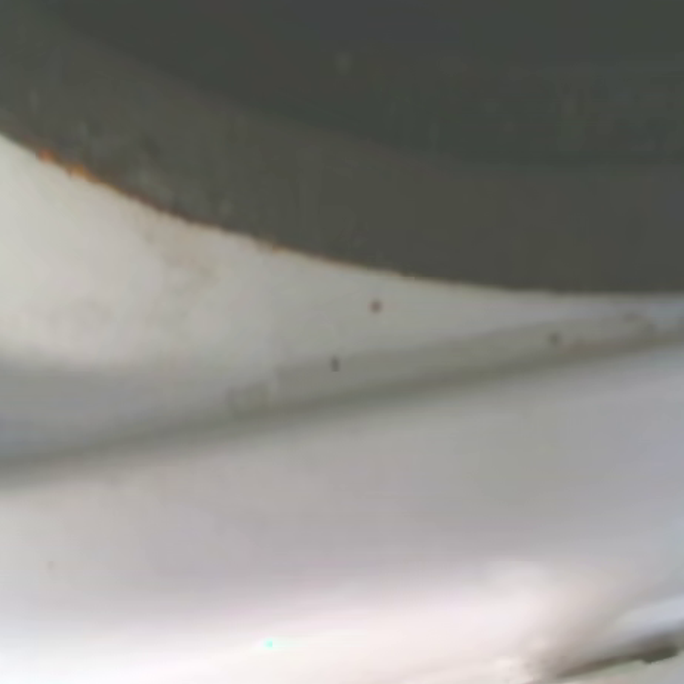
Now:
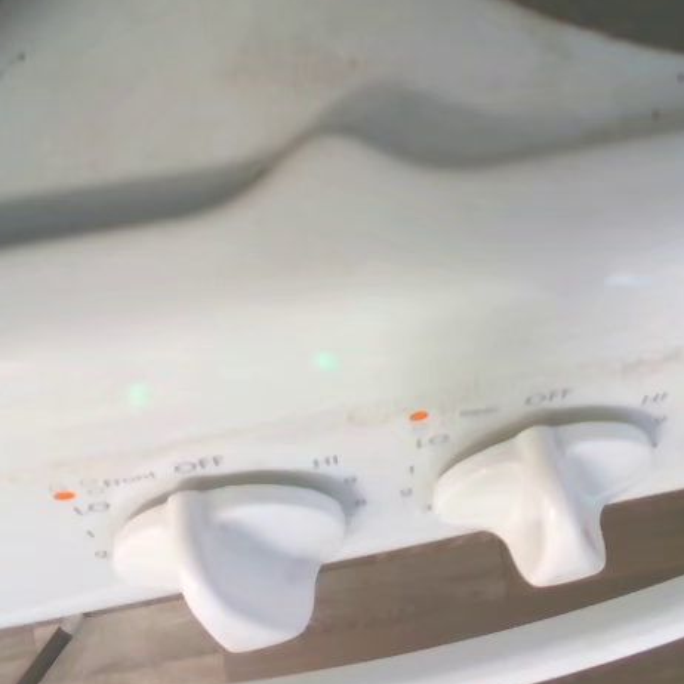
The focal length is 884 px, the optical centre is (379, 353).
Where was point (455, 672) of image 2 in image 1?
out of view
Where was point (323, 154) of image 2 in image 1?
out of view
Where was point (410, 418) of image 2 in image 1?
out of view
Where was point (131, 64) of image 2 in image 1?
out of view
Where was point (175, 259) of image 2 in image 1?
out of view
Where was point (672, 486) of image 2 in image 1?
out of view
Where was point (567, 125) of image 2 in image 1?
[205, 377]
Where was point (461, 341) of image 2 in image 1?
out of view
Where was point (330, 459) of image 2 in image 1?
out of view
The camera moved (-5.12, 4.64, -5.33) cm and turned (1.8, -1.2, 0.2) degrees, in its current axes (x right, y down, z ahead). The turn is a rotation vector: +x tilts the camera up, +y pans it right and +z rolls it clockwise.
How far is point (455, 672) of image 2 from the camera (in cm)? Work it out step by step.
Match in image 1: out of view, so can't triangulate
Estimated depth ≈ 28.5 cm
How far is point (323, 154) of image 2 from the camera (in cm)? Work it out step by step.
Match in image 1: out of view, so can't triangulate
Estimated depth ≈ 14.4 cm
